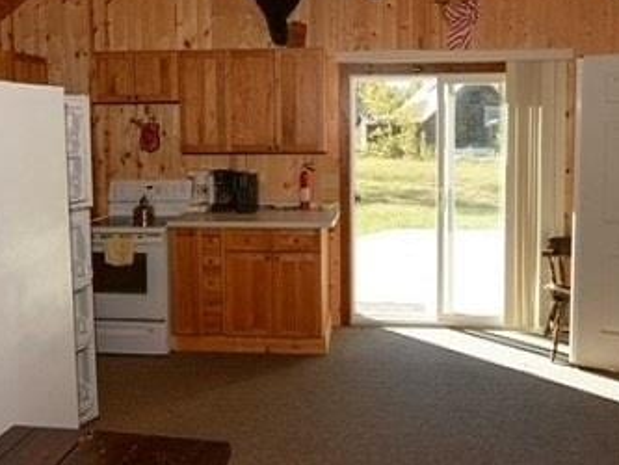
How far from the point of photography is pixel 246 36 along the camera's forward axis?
5.06 metres

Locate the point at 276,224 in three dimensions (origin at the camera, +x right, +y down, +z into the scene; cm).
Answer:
(-23, -7, 455)

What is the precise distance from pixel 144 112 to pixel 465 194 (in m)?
2.70

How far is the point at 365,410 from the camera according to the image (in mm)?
3847

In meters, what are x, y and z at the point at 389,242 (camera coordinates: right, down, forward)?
(0.71, 0.08, 5.71)

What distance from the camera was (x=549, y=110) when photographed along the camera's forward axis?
4903 millimetres

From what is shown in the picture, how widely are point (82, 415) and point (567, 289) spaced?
10.6 feet

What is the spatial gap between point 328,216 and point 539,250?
1736 millimetres

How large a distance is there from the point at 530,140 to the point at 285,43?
207 centimetres

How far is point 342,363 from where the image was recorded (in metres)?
4.59

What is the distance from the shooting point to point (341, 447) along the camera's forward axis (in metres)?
3.43

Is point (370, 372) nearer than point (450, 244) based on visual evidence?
Yes

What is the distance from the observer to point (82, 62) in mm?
5227

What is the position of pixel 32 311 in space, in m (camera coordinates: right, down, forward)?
(-1.05, 0.29, 2.60)

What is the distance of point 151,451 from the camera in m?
2.09

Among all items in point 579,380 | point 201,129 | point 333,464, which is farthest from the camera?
point 201,129

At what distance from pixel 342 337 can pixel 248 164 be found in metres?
1.55

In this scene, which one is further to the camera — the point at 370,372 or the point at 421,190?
the point at 421,190

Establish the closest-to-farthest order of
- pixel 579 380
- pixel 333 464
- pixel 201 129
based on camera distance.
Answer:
pixel 333 464 < pixel 579 380 < pixel 201 129

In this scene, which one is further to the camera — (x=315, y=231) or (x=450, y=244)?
(x=450, y=244)

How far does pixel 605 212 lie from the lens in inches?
167

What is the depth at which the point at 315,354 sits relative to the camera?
4.75 m

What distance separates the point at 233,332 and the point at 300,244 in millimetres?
801
